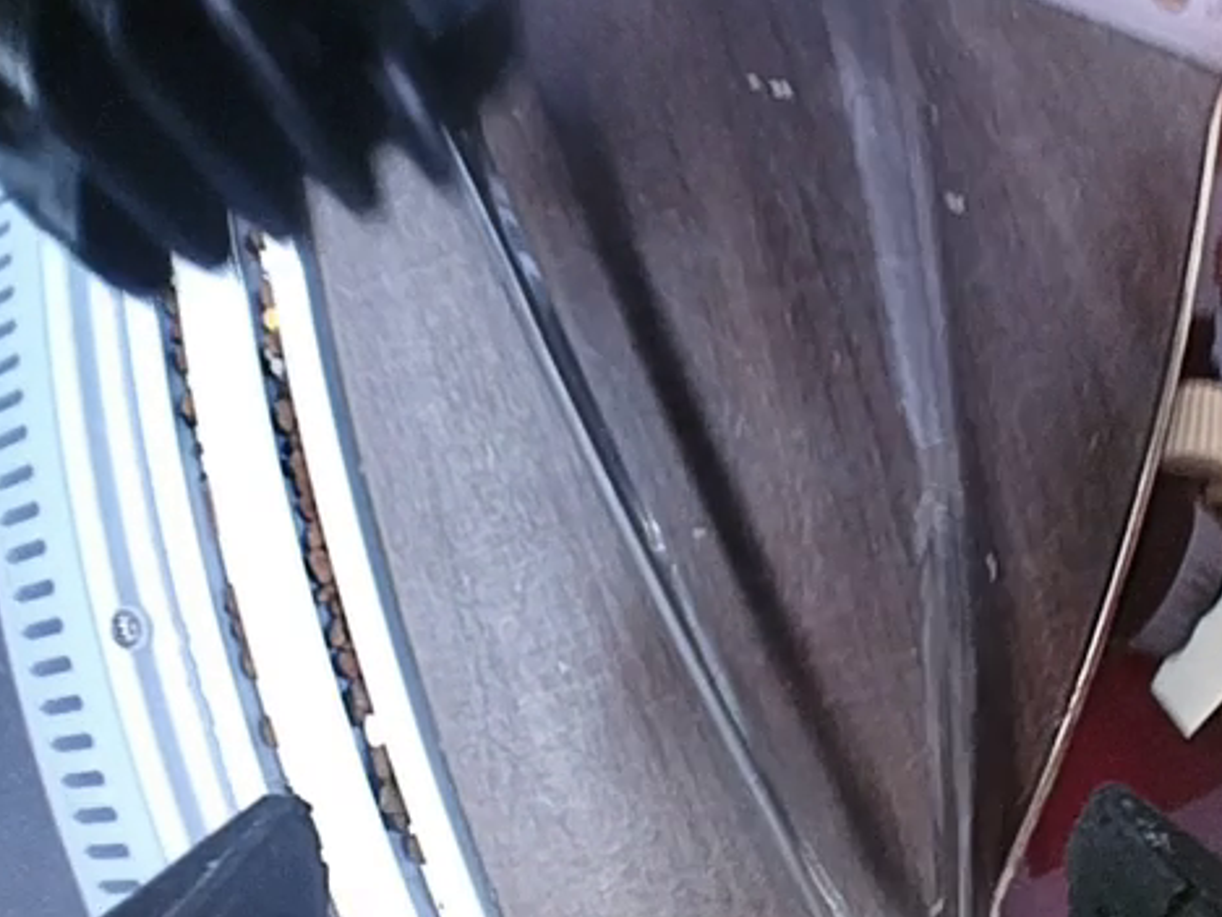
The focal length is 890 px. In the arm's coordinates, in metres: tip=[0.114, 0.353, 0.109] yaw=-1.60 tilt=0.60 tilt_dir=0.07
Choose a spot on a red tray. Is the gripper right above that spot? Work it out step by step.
Red tray: pixel (1137, 764)
Spot straight below the gripper: (722, 705)
Offset right in the image ≈ 0.099 m
Offset up in the image ≈ -0.021 m
Image right, in the arm's axes = (cos(yaw), sin(yaw)) = (cos(-1.60), sin(-1.60)) = (-0.029, -1.000)
Image up, in the arm's axes = (-sin(yaw), cos(yaw)) = (1.000, -0.029)
Move = offset right × image right + offset up × image up = 0.099 × (-0.029, -1.000) + (-0.021) × (1.000, -0.029) = (-0.024, -0.098) m
Goal = tip + move = (0.114, 0.353) + (-0.024, -0.098) = (0.090, 0.255) m
Length of the move = √((-0.024)² + (-0.098)²) = 0.101 m
Lined up (within 0.02 m)? 0.101 ≥ 0.02, so no
